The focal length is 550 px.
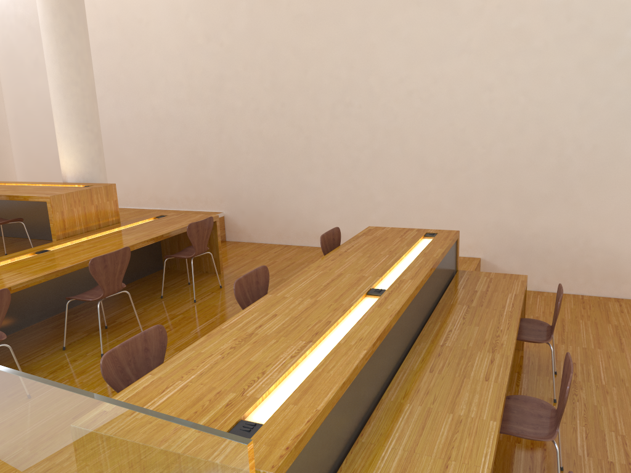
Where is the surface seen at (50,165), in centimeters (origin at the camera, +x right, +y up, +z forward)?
(-386, 104, 796)

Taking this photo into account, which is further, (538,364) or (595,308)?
(595,308)

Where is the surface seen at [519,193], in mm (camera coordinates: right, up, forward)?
(2041, 428, 5459)

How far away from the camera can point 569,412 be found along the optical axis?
3406mm

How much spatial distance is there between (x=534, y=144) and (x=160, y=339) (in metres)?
4.25

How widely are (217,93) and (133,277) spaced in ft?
8.21

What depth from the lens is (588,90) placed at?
5.02 meters

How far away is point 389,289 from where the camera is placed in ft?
9.95

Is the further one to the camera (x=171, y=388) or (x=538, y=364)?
(x=538, y=364)

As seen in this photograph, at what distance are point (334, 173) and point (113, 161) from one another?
3.26 meters

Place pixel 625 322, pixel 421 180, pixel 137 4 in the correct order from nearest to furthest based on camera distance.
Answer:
1. pixel 625 322
2. pixel 421 180
3. pixel 137 4

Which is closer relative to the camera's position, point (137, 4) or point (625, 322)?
point (625, 322)

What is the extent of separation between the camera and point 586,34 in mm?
4928

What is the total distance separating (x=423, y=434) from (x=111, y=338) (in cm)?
269

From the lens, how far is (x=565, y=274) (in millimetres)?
5458

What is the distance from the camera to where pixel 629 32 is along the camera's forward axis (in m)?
4.80

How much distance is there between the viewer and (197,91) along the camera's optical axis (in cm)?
669

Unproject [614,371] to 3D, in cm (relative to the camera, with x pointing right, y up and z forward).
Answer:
(213, -96, 390)

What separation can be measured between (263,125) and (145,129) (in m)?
1.75

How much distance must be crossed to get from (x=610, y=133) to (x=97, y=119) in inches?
195

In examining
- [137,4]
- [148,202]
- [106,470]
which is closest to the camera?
[106,470]

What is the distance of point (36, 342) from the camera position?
405cm

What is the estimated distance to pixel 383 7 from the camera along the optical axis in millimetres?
5582
